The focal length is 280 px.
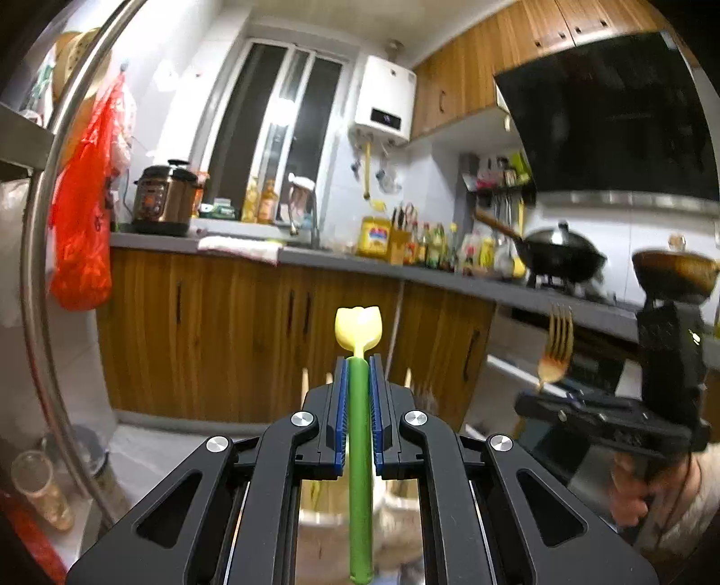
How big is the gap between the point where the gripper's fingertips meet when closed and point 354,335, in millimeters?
17

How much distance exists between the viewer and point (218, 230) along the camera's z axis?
1269 millimetres

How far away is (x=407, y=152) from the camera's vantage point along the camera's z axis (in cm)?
156.2

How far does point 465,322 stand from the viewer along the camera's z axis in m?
0.771

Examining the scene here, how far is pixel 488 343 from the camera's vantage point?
2.237 feet

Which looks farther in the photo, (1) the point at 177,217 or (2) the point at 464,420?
(1) the point at 177,217

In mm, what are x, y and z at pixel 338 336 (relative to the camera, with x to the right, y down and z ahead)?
(-11, 20, 138)

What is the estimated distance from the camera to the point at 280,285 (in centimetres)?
92.1

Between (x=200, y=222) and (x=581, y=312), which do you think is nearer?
(x=581, y=312)

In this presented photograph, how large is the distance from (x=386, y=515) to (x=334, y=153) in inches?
65.05

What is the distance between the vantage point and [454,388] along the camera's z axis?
30.46 inches

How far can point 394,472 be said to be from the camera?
6.4 cm

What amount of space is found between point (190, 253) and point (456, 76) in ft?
4.780

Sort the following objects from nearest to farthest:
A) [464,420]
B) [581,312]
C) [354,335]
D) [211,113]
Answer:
[354,335] < [581,312] < [464,420] < [211,113]

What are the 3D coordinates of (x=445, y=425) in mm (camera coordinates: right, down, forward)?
(25, 38, 74)

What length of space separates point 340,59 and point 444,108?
3.229ft

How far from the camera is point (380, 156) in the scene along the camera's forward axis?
1505 mm

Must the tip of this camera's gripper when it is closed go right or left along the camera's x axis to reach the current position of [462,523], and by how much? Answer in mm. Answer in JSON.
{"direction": "right", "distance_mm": 21}

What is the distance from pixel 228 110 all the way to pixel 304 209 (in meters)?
0.884

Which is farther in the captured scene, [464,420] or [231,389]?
[231,389]

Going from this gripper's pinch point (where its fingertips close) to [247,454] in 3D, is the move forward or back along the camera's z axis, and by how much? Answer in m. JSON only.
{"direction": "back", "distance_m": 0.064}

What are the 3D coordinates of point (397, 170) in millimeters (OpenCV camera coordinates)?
(225, -779, 1564)

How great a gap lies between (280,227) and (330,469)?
1488mm

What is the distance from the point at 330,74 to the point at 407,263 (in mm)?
1437

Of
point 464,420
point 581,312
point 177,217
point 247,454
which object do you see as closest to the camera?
point 247,454

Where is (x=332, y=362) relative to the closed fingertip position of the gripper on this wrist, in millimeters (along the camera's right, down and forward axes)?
(-108, 214, 921)

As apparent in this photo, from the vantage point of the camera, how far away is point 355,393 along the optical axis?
10.2cm
